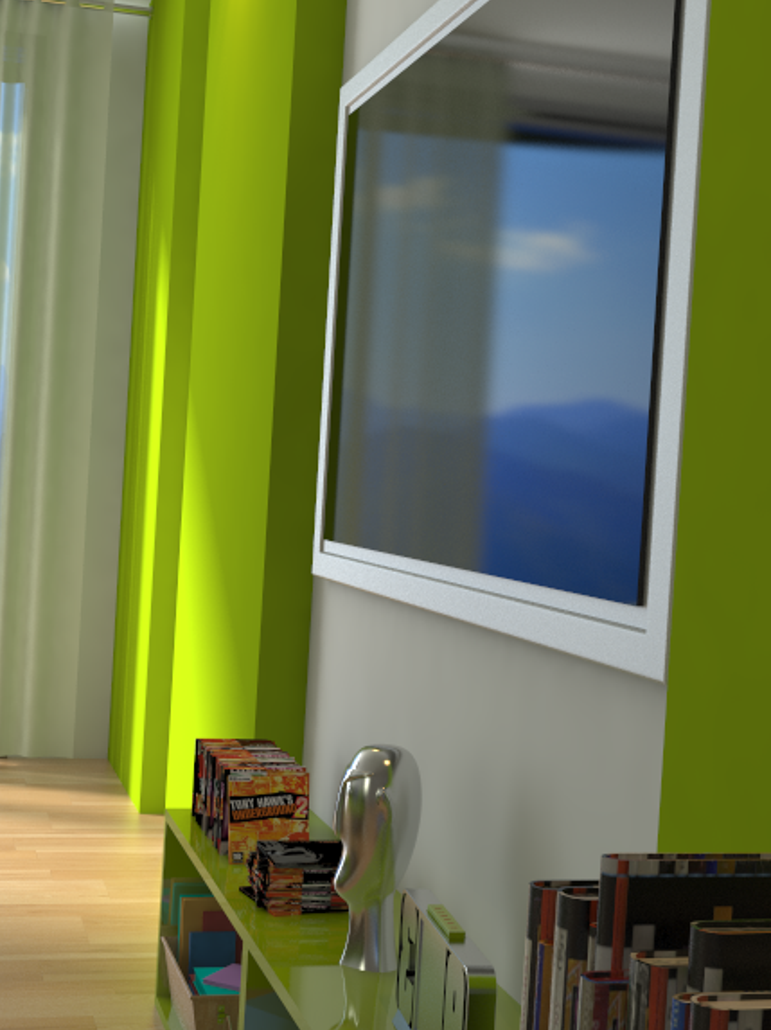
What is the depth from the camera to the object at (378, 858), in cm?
214.2
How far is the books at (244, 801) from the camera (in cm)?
284.0
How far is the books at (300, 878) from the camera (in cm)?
244.7
